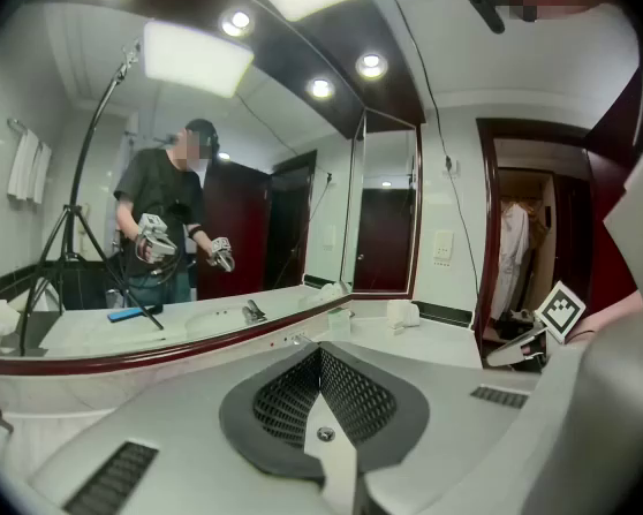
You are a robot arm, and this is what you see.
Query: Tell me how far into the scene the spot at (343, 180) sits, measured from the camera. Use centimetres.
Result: 121.5 centimeters.
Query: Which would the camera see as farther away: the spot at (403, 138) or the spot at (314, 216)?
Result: The spot at (314, 216).
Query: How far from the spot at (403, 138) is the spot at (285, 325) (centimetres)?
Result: 129.0 centimeters.
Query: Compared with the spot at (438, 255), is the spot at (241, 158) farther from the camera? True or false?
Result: True.
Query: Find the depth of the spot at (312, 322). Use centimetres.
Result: 62.2 centimeters.
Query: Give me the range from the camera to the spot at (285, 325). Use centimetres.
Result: 51.3 centimeters.
